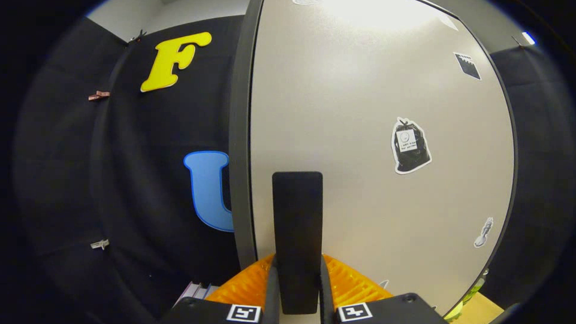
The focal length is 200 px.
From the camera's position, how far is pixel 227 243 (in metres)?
0.579

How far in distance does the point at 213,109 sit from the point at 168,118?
0.167 m

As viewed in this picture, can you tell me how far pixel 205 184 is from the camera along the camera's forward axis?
1.903ft

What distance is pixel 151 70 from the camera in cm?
54.3

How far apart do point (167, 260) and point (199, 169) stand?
0.420 meters

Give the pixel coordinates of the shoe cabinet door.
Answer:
(366, 128)

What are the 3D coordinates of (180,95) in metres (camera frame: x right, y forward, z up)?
(-0.369, 0.562, 0.263)

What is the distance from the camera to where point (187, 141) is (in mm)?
572

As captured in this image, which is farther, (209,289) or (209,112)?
(209,112)

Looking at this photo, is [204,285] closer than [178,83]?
Yes

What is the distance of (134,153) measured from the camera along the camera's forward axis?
1.759 feet

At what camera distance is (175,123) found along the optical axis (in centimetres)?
56.4

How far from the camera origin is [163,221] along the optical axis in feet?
1.779

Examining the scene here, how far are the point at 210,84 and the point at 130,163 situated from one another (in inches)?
16.42

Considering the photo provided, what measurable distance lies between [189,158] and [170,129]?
0.442ft

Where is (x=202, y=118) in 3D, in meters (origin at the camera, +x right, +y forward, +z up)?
(-0.273, 0.575, 0.160)

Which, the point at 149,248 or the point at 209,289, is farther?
the point at 149,248

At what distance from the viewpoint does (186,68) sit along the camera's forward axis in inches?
21.98
